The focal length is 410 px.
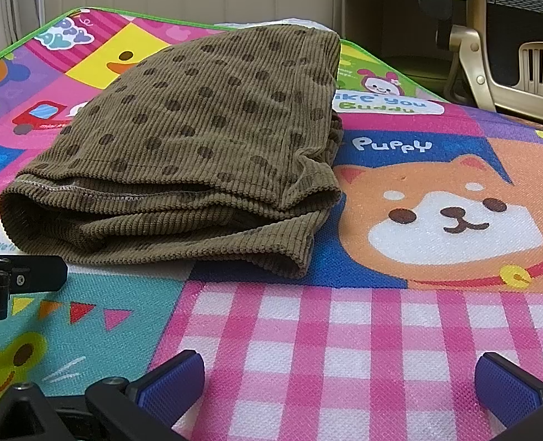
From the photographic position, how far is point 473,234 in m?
0.21

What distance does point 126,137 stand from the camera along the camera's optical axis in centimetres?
23.6

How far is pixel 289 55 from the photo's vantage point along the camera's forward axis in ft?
0.96

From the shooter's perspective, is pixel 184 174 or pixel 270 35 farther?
pixel 270 35

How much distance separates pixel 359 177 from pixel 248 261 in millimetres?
115

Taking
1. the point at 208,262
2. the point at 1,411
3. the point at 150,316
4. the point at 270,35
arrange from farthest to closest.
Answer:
the point at 270,35
the point at 208,262
the point at 150,316
the point at 1,411

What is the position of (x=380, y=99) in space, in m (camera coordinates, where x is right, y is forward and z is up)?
(0.111, 0.414, 0.129)

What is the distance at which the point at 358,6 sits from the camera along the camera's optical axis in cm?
122.0

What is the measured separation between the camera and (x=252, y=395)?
0.14 m

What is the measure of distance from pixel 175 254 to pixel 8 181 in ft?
0.89

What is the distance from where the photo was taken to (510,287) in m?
0.17

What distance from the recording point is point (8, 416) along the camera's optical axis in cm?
6.8

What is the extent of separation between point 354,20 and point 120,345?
1.33 m

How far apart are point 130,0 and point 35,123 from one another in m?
1.21

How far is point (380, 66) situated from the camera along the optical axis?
81.7 centimetres

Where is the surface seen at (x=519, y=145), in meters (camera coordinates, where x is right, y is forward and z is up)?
(0.212, 0.310, 0.071)

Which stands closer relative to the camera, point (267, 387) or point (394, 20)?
point (267, 387)

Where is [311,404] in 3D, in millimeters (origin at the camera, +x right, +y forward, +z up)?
(13, 137, -65)

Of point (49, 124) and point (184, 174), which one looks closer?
point (184, 174)

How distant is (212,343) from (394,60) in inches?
58.23

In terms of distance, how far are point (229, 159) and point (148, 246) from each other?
2.62 inches

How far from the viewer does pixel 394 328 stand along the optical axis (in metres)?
0.16

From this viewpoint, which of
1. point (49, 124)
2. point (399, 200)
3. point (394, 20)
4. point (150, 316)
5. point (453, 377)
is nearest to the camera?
point (453, 377)
